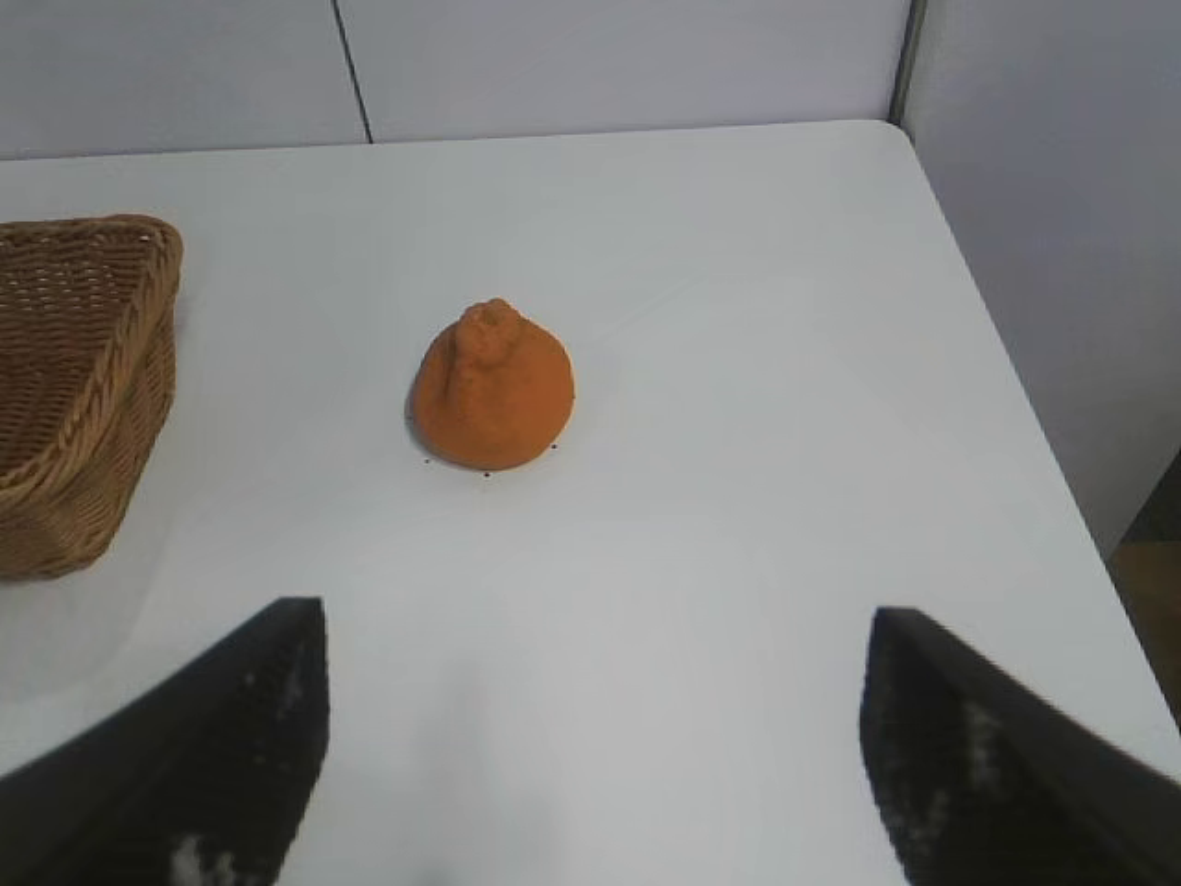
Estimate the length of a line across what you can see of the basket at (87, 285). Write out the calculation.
Actual span: about 17.3 cm
Edges: (91, 220), (91, 562)
Span in the image = 562 - 220 = 342 px
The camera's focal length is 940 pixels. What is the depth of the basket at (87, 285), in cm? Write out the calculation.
Distance from the camera = focal length * actual span / span in the image = 940 * 17.3 / 342 = 47.5 cm
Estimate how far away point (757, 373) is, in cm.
51.7
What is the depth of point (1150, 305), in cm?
80.5
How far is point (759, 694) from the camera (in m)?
0.382
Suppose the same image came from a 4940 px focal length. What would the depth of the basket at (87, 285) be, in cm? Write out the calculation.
Distance from the camera = focal length * actual span / span in the image = 4940 * 17.3 / 342 = 249.9 cm
